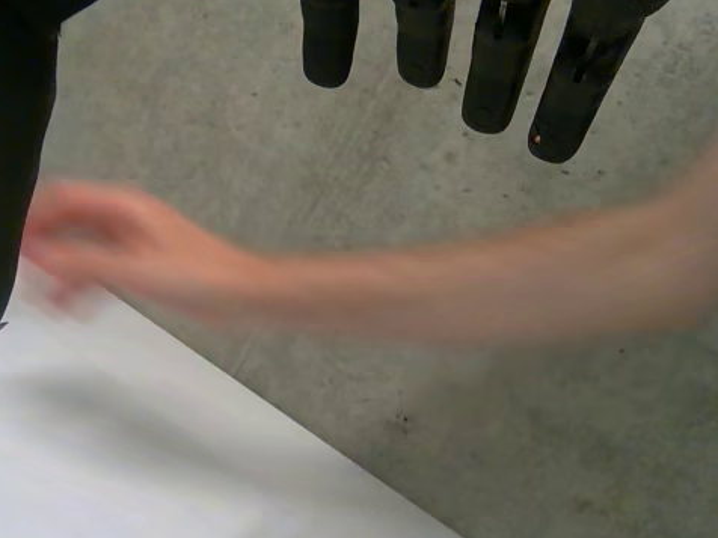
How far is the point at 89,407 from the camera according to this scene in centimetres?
50.1

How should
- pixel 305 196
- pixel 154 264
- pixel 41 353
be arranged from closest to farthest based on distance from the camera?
pixel 154 264
pixel 41 353
pixel 305 196

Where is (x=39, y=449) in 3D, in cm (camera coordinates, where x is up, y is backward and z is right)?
(-13.5, -41.8, -23.8)

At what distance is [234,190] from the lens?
28.65 inches

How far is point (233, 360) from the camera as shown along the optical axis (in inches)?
28.80

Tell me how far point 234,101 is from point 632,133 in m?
0.441

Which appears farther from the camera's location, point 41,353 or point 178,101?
point 178,101

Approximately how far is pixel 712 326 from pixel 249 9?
1.995ft

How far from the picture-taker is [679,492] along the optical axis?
23.62 inches

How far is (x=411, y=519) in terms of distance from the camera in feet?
2.063

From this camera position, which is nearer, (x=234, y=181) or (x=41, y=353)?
(x=41, y=353)

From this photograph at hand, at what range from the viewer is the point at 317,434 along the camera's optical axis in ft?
2.299

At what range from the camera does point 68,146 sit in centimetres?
79.7

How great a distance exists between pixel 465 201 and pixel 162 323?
409 millimetres

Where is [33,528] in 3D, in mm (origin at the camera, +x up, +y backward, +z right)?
(-164, -350, -205)

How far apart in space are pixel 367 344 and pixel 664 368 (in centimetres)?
30.0

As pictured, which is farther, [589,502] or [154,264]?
[589,502]

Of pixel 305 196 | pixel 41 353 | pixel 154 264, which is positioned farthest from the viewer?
pixel 305 196

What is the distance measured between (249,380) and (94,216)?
15.18 inches

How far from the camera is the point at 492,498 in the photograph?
648 mm

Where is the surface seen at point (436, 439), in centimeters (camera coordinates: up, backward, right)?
(-19.0, -66.4, 8.5)

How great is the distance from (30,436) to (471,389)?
0.435 meters

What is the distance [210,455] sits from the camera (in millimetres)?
535
